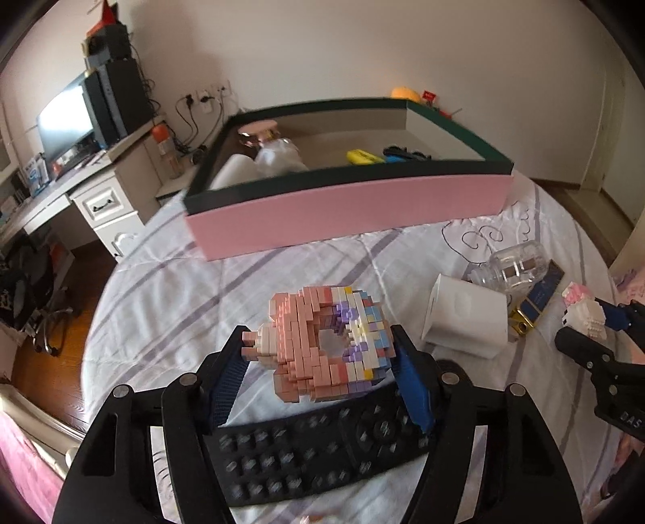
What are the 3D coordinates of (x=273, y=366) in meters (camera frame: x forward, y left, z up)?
(0.091, 0.017, -0.040)

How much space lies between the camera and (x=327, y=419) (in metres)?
0.095

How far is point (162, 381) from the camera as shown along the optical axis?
118 millimetres

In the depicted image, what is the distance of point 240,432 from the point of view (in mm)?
92

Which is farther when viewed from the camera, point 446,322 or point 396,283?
point 396,283

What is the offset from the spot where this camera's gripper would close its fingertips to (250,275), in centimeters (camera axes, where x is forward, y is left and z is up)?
(4.0, 4.6, 2.7)

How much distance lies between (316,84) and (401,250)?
45.27 inches

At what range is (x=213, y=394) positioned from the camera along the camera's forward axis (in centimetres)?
6.6

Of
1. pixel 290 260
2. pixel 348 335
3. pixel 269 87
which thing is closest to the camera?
pixel 348 335

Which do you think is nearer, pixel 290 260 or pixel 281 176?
pixel 281 176

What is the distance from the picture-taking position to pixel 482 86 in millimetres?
939

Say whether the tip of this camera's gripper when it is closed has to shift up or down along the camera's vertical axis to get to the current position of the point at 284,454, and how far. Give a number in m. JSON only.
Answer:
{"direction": "down", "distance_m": 0.047}

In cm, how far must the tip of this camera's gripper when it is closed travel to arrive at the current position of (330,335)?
1.2

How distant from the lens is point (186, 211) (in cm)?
15.2

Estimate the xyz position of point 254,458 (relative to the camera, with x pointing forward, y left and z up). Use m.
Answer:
(0.082, 0.027, -0.085)

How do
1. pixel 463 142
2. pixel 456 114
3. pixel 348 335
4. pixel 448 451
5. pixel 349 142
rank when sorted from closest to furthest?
1. pixel 448 451
2. pixel 348 335
3. pixel 463 142
4. pixel 349 142
5. pixel 456 114

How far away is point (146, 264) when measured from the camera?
186mm

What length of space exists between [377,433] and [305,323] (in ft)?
0.199

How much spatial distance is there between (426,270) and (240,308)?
0.128m

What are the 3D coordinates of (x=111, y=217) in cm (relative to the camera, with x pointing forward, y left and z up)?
(71.9, 80.6, 18.9)

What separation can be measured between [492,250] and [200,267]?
9.28 inches

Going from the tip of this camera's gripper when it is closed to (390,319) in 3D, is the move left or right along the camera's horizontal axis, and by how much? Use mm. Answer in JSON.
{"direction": "right", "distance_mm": 44}

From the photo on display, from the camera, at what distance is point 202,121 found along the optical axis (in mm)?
984

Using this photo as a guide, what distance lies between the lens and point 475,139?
19.7cm

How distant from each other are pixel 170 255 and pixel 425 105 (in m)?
1.345

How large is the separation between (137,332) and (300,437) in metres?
0.135

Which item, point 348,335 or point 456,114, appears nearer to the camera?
point 348,335
